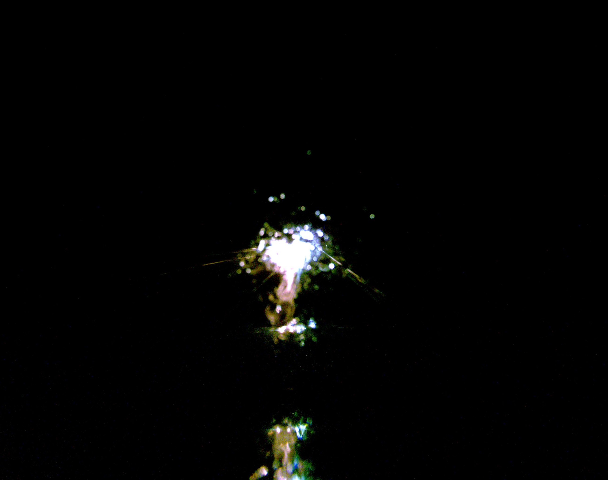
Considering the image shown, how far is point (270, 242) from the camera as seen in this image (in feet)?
135

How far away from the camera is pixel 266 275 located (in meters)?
9.87

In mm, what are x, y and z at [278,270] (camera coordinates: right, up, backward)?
(-1623, -1694, -12290)

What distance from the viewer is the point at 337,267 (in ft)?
43.6

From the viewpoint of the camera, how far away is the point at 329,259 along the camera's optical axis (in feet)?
59.9

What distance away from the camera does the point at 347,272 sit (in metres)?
10.5

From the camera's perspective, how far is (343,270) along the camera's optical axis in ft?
38.1

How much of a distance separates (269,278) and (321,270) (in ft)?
160

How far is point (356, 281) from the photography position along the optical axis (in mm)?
8467

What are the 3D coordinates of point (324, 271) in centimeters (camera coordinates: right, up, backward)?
(416, -809, -5755)

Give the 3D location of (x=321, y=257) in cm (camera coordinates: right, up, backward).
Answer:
(332, -479, -5791)

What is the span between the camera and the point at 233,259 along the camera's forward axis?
2080 cm

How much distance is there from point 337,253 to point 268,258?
1586cm

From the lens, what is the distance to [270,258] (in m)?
35.4
